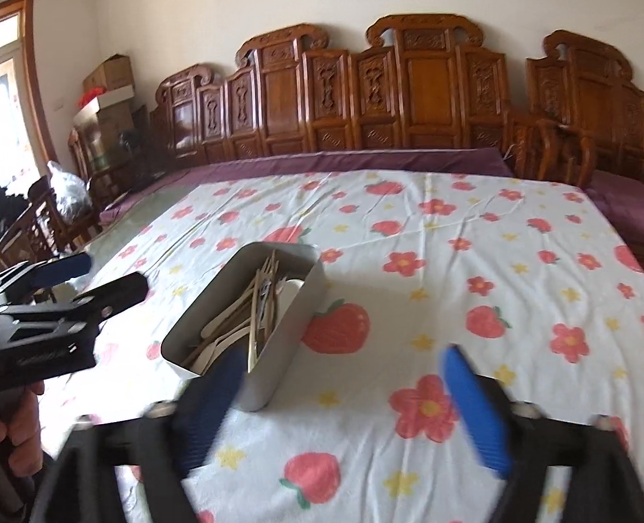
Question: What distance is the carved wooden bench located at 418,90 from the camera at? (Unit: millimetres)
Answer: 1085 mm

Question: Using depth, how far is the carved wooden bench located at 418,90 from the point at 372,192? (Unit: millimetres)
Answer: 825 mm

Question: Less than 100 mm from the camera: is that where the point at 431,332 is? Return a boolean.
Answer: false

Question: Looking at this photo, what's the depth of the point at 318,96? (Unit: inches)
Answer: 49.4 in

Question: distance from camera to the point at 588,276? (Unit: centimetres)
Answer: 29.9 cm

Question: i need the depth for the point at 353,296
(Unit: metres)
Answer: 0.366 m

